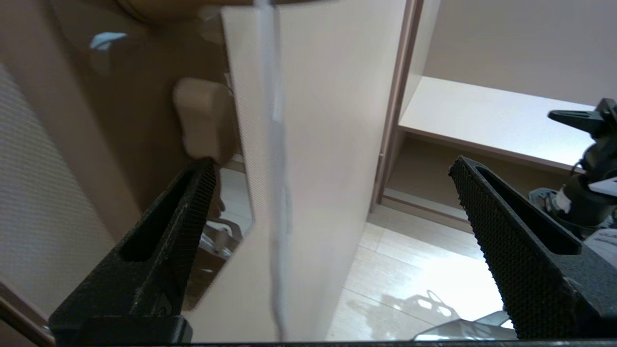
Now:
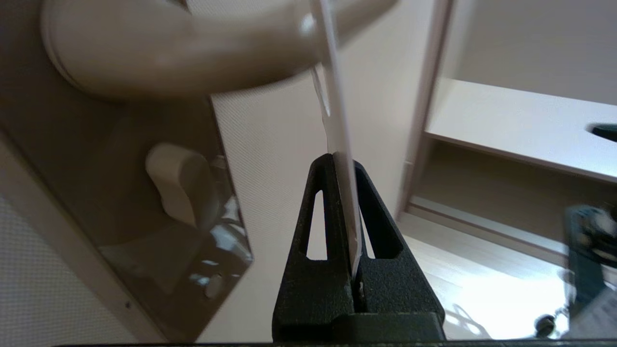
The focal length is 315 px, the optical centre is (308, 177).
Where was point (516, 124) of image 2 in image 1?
[478, 117]
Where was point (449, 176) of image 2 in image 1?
[418, 168]
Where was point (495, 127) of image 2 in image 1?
[460, 120]
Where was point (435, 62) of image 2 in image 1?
[406, 56]
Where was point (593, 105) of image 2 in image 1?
[544, 100]
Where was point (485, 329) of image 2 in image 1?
[455, 310]
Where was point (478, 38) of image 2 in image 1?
[443, 36]
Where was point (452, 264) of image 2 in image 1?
[424, 251]
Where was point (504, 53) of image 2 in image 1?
[467, 50]
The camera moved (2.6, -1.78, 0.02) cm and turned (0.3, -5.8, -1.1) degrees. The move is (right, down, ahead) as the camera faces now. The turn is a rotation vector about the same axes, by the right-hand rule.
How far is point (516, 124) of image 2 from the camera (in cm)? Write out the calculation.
Same point in image 1: (478, 117)
Lens distortion: small
Without the rotation = (478, 117) rotated by (-0.3, 5.8, 1.1) degrees = (523, 119)
Parallax in x = 523 - 516 = 7 px, too small to triangulate
Estimated depth: about 111.8 cm
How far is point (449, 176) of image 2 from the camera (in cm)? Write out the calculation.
Same point in image 1: (418, 168)
Lens distortion: small
Without the rotation = (418, 168) rotated by (-0.3, 5.8, 1.1) degrees = (455, 172)
Parallax in x = 455 - 449 = 6 px, too small to triangulate
Estimated depth: about 136.3 cm
